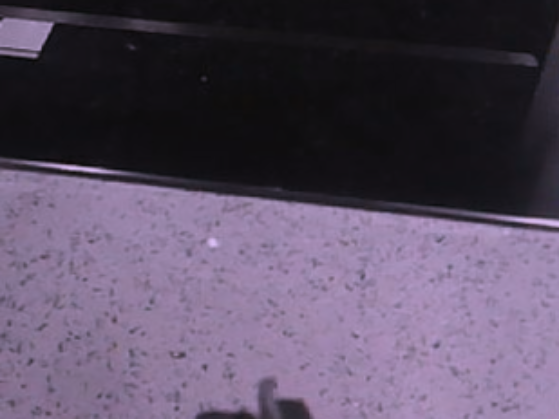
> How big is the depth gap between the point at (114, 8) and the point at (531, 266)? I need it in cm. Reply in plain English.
The camera's distance to the point at (114, 8) is greater than its distance to the point at (531, 266) by 5.0 cm.
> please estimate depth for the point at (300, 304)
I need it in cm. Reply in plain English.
From the lens, the point at (300, 304) is about 27.7 cm away.
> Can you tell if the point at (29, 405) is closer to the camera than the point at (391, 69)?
yep
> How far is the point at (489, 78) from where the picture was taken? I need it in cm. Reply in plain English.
In camera coordinates, the point at (489, 78) has a depth of 31.5 cm.
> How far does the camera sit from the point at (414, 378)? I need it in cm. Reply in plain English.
The point at (414, 378) appears at a camera distance of 26.5 cm.
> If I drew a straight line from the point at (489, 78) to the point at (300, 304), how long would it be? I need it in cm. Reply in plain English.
The distance separating the point at (489, 78) and the point at (300, 304) is roughly 10.3 cm.
